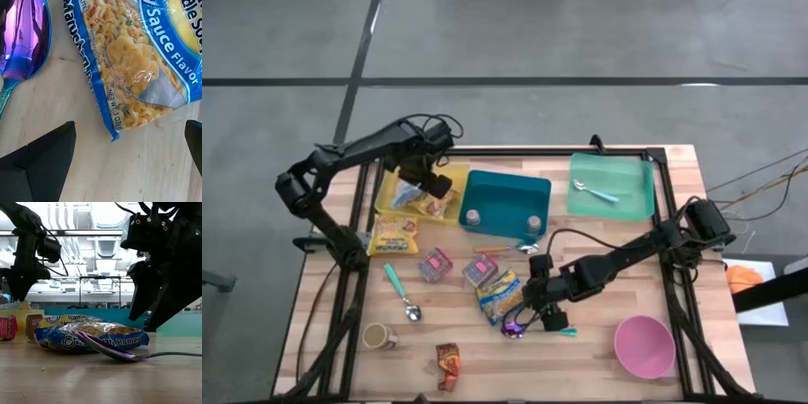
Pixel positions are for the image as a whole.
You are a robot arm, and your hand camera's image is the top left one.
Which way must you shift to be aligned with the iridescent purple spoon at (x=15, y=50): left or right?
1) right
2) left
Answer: 2
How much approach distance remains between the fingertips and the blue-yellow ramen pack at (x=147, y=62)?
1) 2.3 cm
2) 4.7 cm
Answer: 1
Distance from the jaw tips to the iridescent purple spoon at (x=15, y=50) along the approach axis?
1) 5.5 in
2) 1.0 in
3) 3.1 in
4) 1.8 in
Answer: 2
